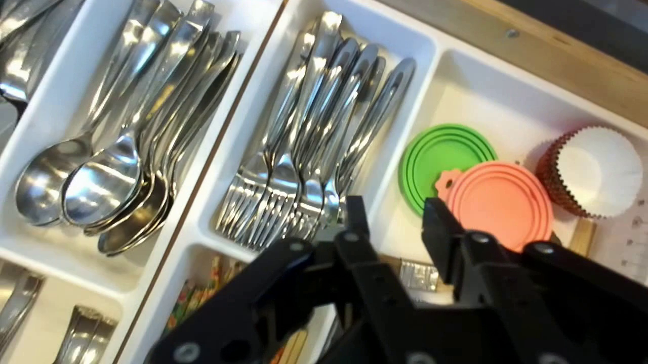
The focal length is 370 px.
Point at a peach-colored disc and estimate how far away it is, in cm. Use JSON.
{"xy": [498, 205], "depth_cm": 31.2}
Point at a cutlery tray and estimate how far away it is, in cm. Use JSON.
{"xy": [426, 85], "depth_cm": 30.0}
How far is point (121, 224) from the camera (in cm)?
27.8
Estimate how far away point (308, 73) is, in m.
0.308
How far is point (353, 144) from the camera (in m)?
0.314
